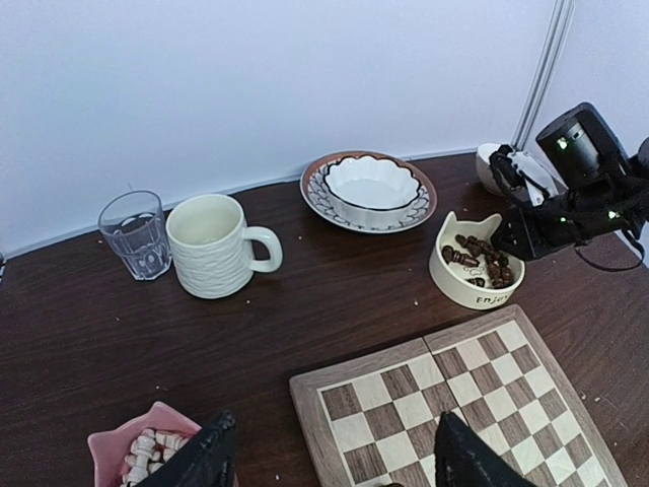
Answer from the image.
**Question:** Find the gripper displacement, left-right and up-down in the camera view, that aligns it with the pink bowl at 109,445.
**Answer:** 0.195 metres to the left / 0.154 metres down

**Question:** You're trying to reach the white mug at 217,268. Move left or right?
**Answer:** left

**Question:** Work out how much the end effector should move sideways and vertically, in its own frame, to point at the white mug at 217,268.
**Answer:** 0.129 metres to the left / 0.075 metres down

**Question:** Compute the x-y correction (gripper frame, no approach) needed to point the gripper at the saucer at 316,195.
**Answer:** 0.030 metres to the left / 0.040 metres down

